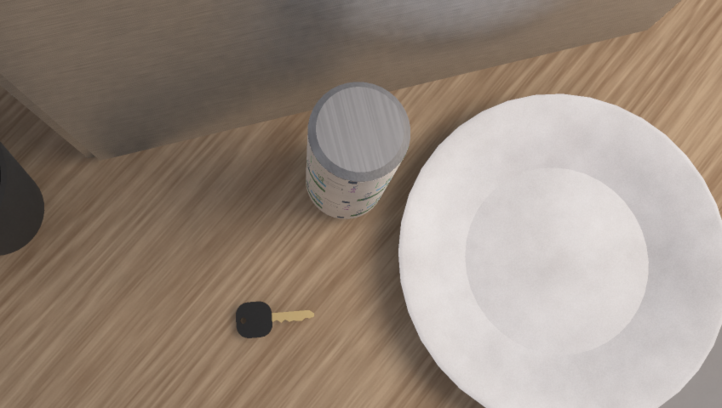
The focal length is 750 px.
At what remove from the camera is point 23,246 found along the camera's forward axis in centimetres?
48.7

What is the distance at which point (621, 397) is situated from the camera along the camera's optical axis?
486mm

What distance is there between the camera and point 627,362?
498mm

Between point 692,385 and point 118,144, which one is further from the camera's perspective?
point 692,385

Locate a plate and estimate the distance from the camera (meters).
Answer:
[563, 257], 0.513 meters

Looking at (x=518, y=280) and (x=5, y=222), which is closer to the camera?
(x=5, y=222)

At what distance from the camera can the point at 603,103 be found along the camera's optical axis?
1.689ft

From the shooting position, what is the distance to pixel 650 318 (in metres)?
0.51

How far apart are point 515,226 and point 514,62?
0.12 meters

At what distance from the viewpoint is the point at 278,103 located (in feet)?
1.59

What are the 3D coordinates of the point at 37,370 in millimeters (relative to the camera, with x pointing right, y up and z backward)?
(-205, -106, -477)

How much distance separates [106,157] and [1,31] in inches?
8.10

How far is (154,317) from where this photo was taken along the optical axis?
1.602ft

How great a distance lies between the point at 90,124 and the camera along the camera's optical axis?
430 mm

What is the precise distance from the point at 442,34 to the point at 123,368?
0.29m

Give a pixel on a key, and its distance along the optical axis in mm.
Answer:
[263,319], 490 mm

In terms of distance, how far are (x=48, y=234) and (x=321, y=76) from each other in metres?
0.21

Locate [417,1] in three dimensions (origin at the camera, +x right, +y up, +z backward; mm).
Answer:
(29, 103, -383)

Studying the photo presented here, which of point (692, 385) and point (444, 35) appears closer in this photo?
point (444, 35)

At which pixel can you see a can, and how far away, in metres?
(354,148), 0.380 metres
